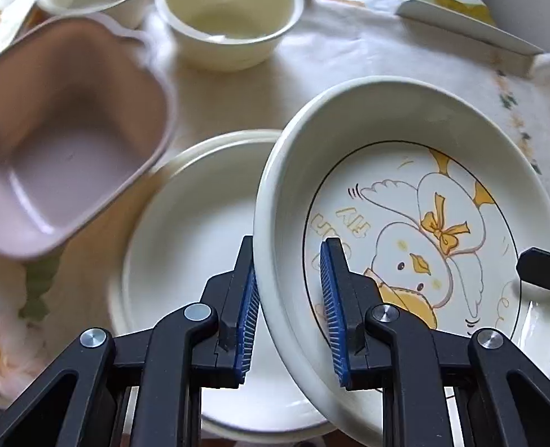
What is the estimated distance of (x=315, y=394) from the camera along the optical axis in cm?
9.5

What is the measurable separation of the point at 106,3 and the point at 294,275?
311 millimetres

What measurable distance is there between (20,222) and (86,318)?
0.263 ft

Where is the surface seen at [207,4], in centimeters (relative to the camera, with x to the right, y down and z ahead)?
(-6.3, -18.9, 25.8)

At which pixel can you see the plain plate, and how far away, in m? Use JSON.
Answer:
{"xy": [192, 232], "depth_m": 0.209}

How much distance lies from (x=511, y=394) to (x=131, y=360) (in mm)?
82

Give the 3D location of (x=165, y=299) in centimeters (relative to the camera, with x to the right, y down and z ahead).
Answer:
(-6.4, 4.6, 19.4)

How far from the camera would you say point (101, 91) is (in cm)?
23.1

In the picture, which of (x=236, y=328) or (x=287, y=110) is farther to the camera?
(x=287, y=110)

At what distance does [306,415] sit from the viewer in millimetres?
180

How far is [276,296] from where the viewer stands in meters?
0.10

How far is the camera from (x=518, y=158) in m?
0.16

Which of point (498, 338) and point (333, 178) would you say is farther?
point (333, 178)

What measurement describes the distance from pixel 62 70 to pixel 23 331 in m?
0.19

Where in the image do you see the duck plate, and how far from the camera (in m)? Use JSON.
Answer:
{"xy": [412, 220], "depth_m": 0.156}

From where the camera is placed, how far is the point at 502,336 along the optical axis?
0.07m

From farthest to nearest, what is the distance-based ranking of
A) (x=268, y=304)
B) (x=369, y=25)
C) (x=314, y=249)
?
1. (x=369, y=25)
2. (x=314, y=249)
3. (x=268, y=304)

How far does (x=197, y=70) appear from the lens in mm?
264

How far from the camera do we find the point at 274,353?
0.667 feet
